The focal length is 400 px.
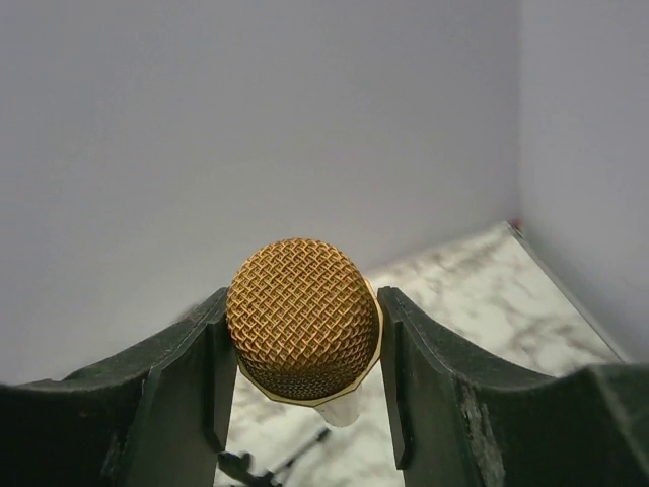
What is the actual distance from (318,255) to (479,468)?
3.03 inches

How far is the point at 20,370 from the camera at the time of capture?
2.700 feet

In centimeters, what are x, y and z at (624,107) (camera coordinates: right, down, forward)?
(32.6, -15.2, 43.1)

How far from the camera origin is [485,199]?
74.0 centimetres

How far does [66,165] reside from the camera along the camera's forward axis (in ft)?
1.860

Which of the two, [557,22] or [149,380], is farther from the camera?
[557,22]

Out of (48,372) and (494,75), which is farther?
(48,372)

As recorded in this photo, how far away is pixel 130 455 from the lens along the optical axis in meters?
0.062

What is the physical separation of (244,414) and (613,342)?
56.3 cm

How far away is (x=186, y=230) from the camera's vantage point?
674mm

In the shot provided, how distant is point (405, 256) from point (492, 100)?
12.57 inches

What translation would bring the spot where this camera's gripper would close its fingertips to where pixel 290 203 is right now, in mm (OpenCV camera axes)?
(-56, -91, 525)

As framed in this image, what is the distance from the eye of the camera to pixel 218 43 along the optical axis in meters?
0.500

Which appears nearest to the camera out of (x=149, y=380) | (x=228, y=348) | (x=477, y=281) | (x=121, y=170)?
(x=149, y=380)

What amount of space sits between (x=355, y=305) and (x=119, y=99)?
0.537 m

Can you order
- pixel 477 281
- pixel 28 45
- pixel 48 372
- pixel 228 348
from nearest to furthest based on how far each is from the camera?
1. pixel 228 348
2. pixel 28 45
3. pixel 477 281
4. pixel 48 372

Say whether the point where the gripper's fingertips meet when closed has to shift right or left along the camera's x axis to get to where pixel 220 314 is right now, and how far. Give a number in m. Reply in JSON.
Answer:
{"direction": "left", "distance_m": 0.025}

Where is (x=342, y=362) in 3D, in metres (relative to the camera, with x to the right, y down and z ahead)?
(0.004, 0.034, 0.115)

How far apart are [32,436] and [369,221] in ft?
2.275

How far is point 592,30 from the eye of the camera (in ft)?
1.434

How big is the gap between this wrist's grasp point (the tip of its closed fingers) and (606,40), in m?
0.476

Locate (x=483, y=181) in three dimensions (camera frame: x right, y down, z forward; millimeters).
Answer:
(280, -116, 713)

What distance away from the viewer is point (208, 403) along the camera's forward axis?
99 millimetres

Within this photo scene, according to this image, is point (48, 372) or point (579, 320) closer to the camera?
point (579, 320)

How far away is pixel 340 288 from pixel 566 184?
59.4cm

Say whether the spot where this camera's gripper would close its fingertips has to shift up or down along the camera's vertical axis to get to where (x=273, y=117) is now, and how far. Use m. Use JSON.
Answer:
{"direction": "up", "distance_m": 0.205}

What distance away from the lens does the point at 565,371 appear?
54.5cm
